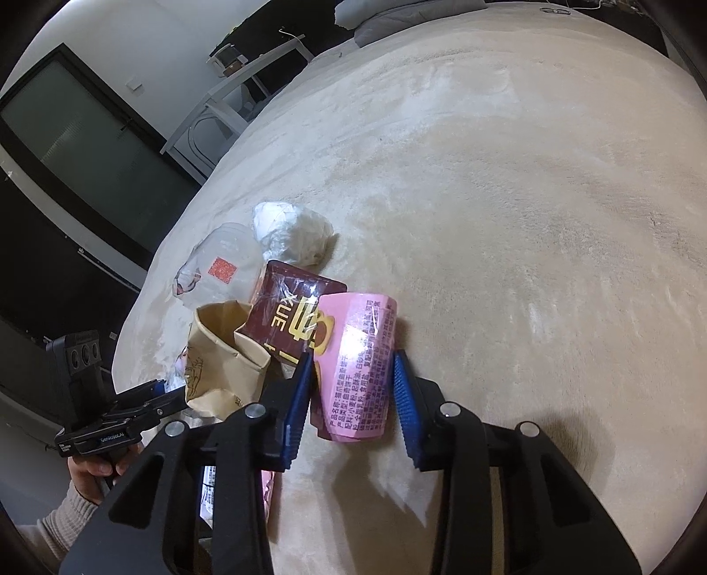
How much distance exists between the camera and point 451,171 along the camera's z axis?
0.172 metres

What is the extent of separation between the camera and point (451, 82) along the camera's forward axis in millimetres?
236

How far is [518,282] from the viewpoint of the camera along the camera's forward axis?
0.416ft

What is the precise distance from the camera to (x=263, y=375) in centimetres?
13.2

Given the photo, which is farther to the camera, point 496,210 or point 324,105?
point 324,105

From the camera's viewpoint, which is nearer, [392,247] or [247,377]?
[247,377]

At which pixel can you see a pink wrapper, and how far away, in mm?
(358, 367), 104 mm

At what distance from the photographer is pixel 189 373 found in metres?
0.144

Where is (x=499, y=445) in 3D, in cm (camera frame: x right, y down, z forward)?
(4.6, 4.6, 6.4)

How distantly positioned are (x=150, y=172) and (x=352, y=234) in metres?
1.616

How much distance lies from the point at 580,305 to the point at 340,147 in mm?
262

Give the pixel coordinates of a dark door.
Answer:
(79, 146)

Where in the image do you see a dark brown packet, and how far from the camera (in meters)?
[291, 309], 0.145 meters

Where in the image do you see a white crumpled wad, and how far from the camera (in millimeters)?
[291,234], 161 millimeters

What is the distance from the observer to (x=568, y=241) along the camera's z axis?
117mm

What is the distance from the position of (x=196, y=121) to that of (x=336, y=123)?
1534mm

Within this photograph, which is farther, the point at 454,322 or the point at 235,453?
the point at 454,322

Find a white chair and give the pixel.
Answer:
[230, 102]

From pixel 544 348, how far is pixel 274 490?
0.619 feet

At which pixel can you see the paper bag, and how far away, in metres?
[220,349], 0.132 metres

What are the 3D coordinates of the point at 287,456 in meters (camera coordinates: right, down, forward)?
(-0.018, 0.048, 0.068)

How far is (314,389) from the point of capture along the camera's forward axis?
11.0cm

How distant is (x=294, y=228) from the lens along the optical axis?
0.160 m
